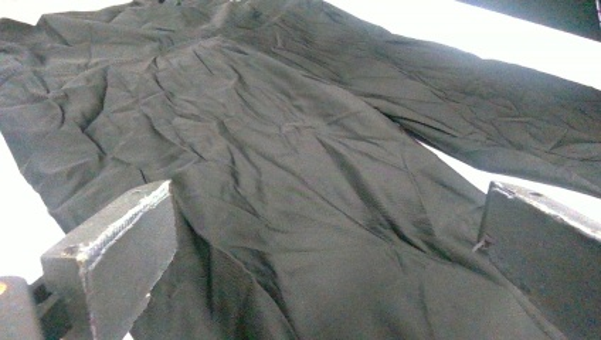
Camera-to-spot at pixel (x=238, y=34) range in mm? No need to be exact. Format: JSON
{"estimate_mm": 305}
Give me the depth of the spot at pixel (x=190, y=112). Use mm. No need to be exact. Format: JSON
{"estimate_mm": 219}
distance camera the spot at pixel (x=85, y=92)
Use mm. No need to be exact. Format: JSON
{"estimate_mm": 225}
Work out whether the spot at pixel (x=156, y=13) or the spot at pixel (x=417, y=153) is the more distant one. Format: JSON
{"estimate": "spot at pixel (x=156, y=13)"}
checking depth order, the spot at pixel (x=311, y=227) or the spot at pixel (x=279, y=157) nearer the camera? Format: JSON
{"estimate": "spot at pixel (x=311, y=227)"}
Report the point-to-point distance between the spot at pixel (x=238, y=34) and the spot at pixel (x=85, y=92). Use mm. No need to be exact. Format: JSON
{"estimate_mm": 148}
